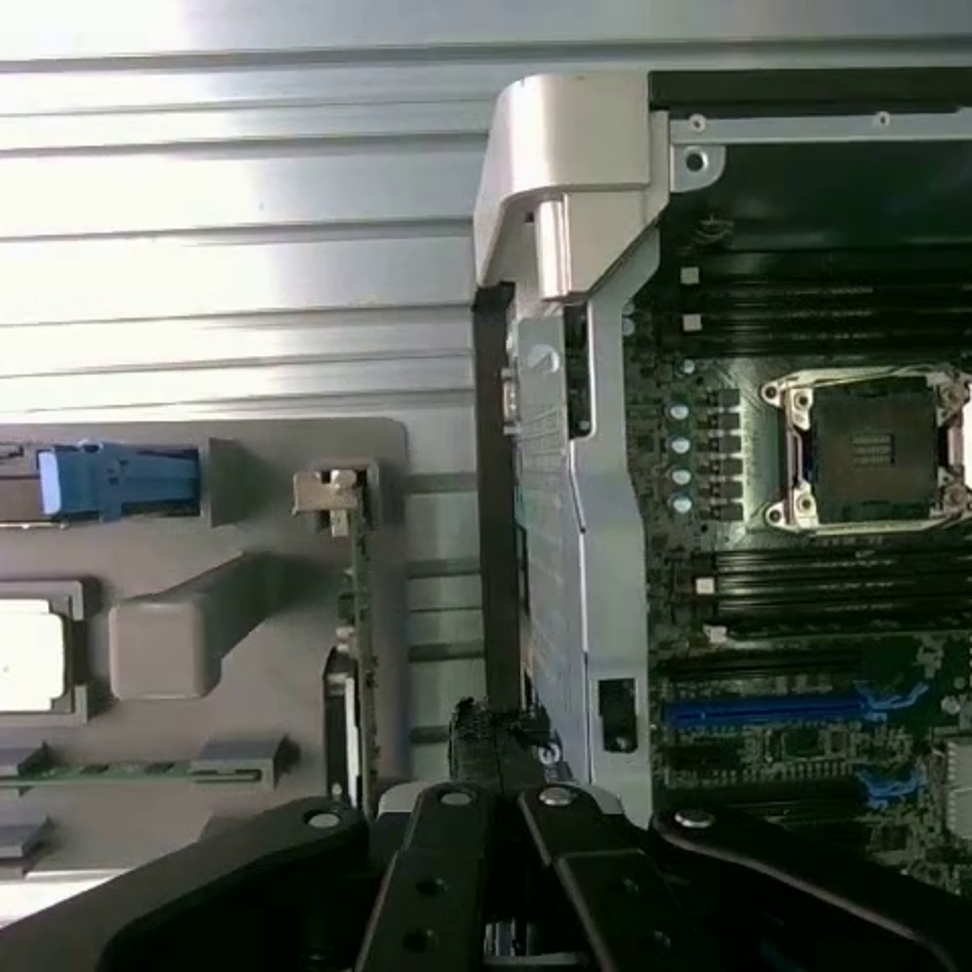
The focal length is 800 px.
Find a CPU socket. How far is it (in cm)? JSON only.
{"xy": [871, 434], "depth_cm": 36.0}
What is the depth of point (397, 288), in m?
0.37
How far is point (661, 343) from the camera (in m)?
0.35
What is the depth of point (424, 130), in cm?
36.8
